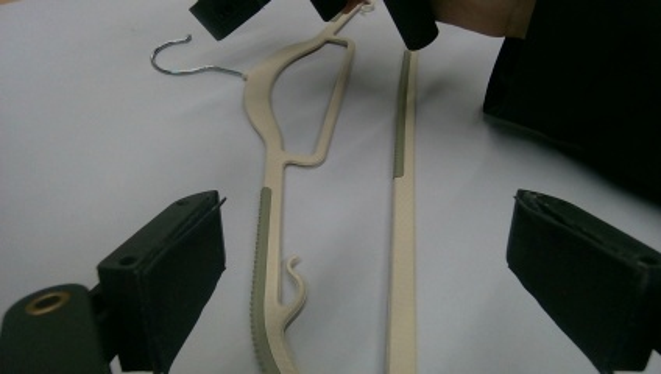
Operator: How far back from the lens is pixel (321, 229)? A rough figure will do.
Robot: Roughly 0.18 meters.
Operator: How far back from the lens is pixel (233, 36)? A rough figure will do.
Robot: Roughly 0.29 meters.
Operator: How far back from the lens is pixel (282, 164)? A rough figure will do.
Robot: Roughly 0.20 meters.
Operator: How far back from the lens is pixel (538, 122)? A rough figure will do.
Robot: Roughly 0.22 meters.
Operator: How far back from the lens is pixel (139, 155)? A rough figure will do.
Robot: Roughly 0.20 meters.
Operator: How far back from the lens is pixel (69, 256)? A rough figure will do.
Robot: Roughly 0.15 meters.
